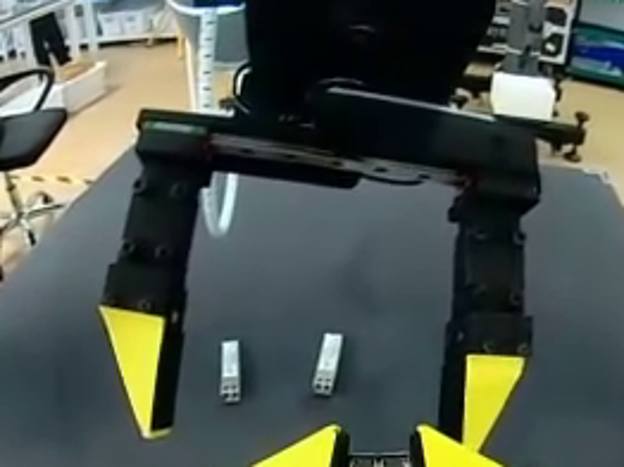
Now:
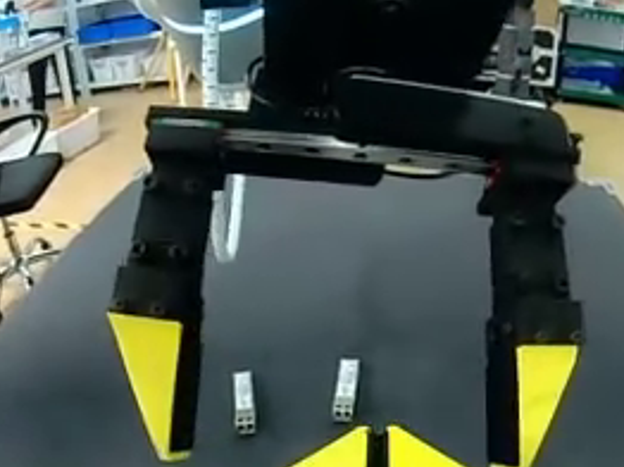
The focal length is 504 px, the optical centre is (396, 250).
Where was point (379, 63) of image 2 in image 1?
[359, 75]
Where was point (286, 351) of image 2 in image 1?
[273, 323]
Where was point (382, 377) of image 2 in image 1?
[365, 350]
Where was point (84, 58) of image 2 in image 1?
[93, 12]
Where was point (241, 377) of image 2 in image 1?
[229, 346]
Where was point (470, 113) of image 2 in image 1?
[442, 129]
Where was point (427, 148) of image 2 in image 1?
[400, 160]
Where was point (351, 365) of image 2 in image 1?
[334, 340]
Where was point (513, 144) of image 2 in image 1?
[481, 162]
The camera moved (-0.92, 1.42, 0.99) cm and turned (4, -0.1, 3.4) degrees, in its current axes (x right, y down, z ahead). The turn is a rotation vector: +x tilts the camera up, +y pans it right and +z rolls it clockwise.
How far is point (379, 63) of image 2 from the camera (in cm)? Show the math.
In image 1: (359, 75)
Lens distortion: too large to triangulate
Depth by eye ≈ 14.1 cm
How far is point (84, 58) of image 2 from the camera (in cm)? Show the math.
In image 1: (93, 12)
Lens distortion: too large to triangulate
Depth by eye ≈ 371.3 cm
